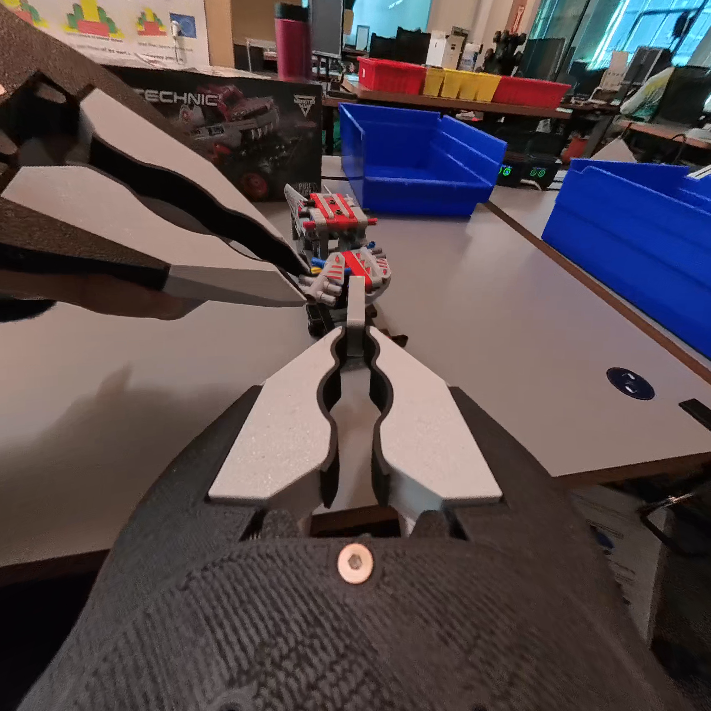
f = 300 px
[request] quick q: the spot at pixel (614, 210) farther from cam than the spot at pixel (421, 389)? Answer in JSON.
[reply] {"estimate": true}
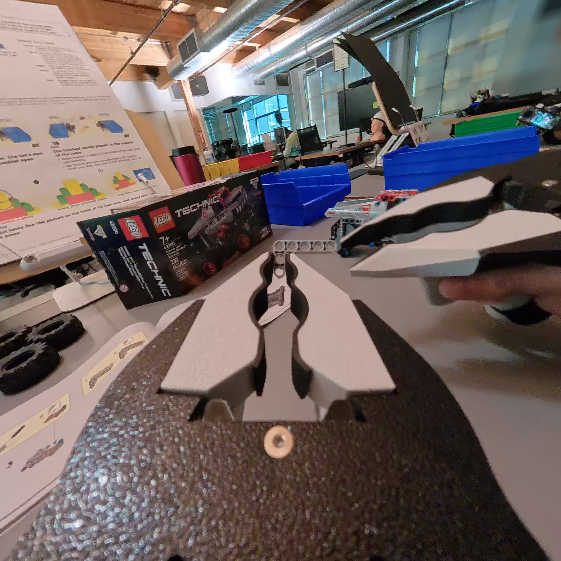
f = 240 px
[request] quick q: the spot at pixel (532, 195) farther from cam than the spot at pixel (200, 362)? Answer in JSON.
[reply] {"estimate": true}
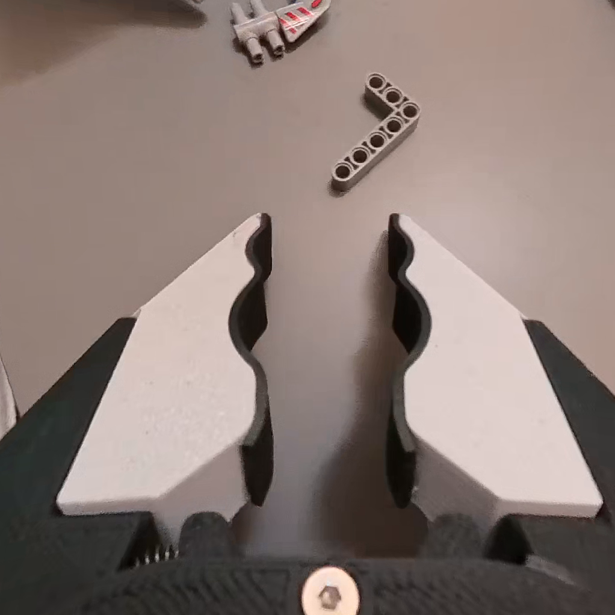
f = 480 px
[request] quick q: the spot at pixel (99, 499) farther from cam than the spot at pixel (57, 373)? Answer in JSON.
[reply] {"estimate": false}
